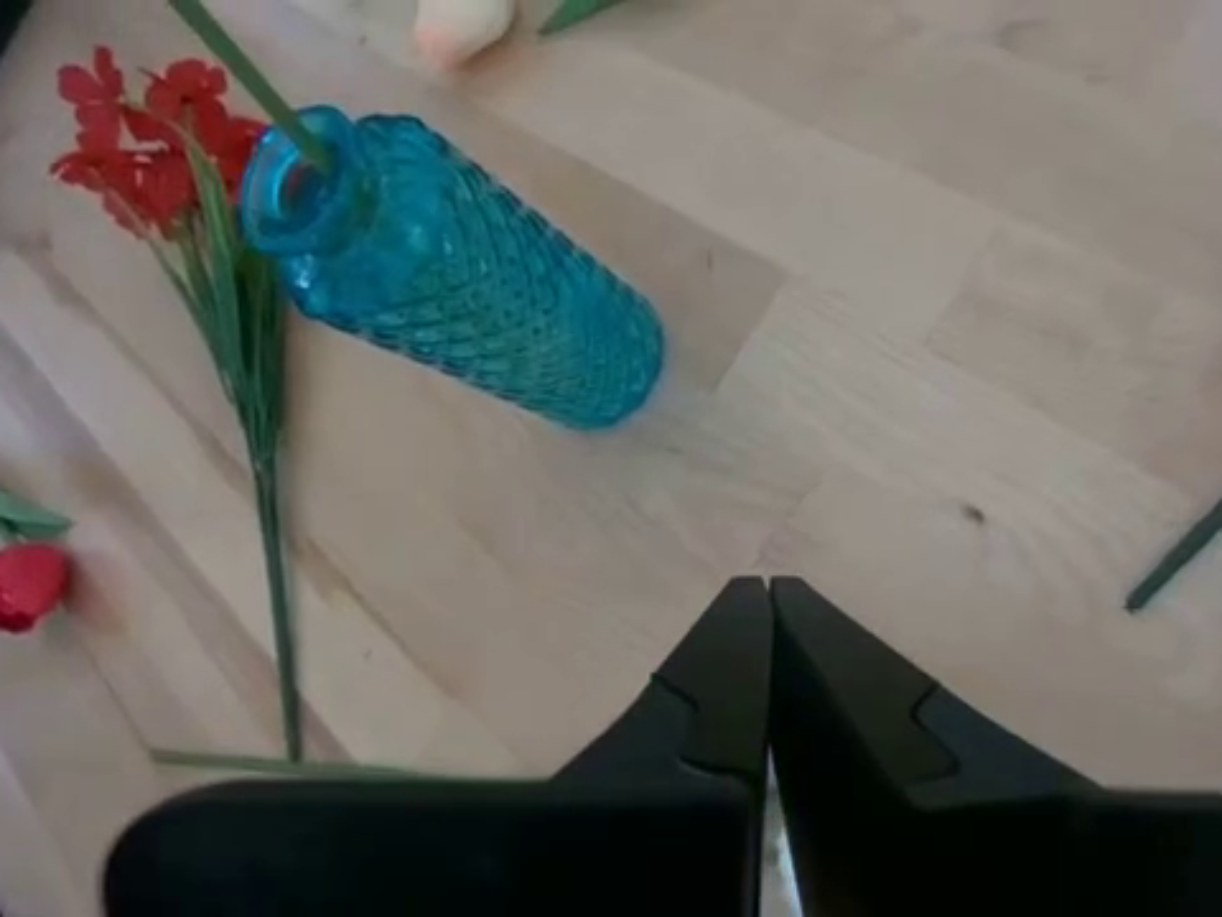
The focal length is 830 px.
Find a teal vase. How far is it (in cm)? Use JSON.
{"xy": [421, 263], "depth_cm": 18.7}
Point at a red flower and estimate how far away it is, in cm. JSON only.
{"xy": [19, 576], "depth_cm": 37.5}
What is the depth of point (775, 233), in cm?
27.9
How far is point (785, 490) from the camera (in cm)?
26.1
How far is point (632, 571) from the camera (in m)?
0.277
